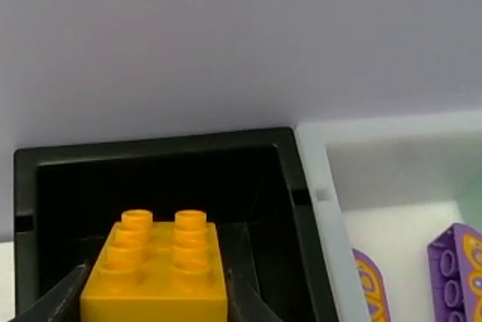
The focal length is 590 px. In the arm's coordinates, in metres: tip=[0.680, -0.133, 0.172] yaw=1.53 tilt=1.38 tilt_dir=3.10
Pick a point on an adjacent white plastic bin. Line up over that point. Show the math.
Adjacent white plastic bin: pixel (422, 134)
Going straight down, the gripper lands at: (157, 279)
Error right in the image: about 0.116 m
Error up in the image: about 0.102 m
Image right, in the arm's axes = (cos(yaw), sin(yaw)) = (cos(1.53), sin(1.53)) = (0.041, 0.999)
Image up, in the arm's axes = (-sin(yaw), cos(yaw)) = (-0.999, 0.041)
Move = error right * image right + error up * image up = 0.116 * (0.041, 0.999) + 0.102 * (-0.999, 0.041) = (-0.097, 0.120) m
Target = tip + move = (0.680, -0.133) + (-0.097, 0.120) = (0.583, -0.013) m
Distance to move = sqrt((-0.097)^2 + 0.120^2) = 0.154 m
Lined up before the move (within 0.02 m)? 0.154 >= 0.02, so no
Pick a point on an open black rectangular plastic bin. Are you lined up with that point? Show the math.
Open black rectangular plastic bin: pixel (154, 152)
Going straight down, the gripper lands at: (157, 279)
Error right in the image: about -0.003 m
Error up in the image: about 0.085 m
Image right, in the arm's axes = (cos(yaw), sin(yaw)) = (cos(1.53), sin(1.53)) = (0.041, 0.999)
Image up, in the arm's axes = (-sin(yaw), cos(yaw)) = (-0.999, 0.041)
Move = error right * image right + error up * image up = -0.003 * (0.041, 0.999) + 0.085 * (-0.999, 0.041) = (-0.085, 0.000) m
Target = tip + move = (0.680, -0.133) + (-0.085, 0.000) = (0.595, -0.133) m
Distance to move = sqrt((-0.085)^2 + 0.000^2) = 0.085 m
Lined up (within 0.02 m)? 0.085 >= 0.02, so no
